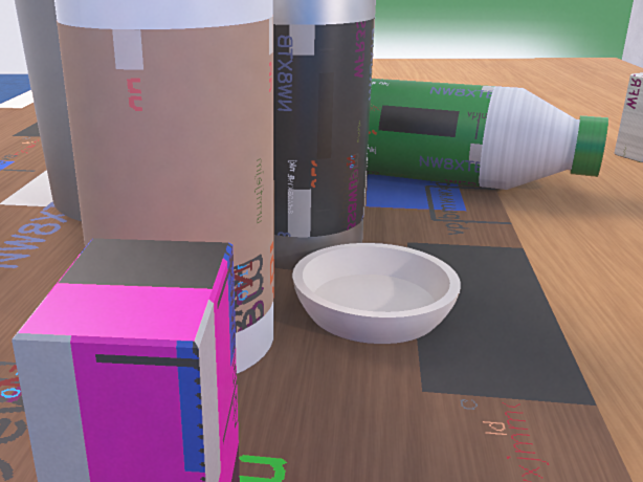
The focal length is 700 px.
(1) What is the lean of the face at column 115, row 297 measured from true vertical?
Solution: 90°
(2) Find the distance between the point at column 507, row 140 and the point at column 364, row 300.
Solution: 142 mm
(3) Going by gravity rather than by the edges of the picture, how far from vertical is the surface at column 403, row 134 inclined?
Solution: 9°
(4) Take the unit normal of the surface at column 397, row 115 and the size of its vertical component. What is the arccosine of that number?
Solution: 61°
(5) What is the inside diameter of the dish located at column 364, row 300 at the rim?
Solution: 53 mm
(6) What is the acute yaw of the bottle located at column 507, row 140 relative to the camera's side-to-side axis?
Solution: 19°
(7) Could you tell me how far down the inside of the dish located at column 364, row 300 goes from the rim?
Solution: 10 mm
